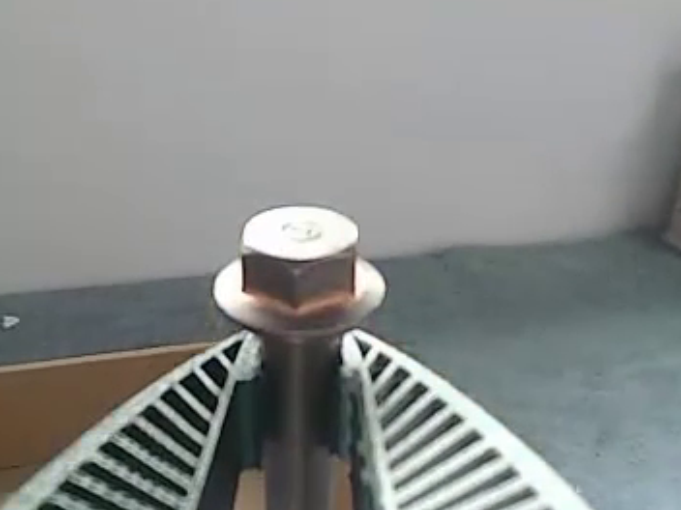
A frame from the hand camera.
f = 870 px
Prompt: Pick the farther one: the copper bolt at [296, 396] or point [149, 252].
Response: Point [149, 252]

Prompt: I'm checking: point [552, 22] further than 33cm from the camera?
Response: Yes

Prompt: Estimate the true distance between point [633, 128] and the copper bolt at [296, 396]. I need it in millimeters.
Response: 571mm

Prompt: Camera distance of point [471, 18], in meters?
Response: 0.536m

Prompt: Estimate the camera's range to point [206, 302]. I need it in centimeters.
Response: 52.1cm

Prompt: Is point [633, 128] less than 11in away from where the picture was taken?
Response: No

